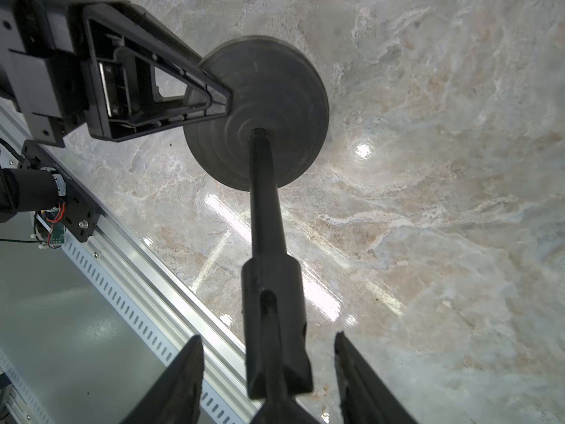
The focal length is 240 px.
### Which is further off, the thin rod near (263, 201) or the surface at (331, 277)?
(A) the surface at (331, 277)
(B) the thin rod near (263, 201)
(A)

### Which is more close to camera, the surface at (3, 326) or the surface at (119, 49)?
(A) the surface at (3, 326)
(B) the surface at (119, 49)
(B)

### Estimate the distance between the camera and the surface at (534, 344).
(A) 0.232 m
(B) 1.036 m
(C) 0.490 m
(A)

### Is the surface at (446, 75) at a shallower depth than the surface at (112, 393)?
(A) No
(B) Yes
(B)

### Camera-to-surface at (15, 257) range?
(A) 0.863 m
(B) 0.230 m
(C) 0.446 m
(C)

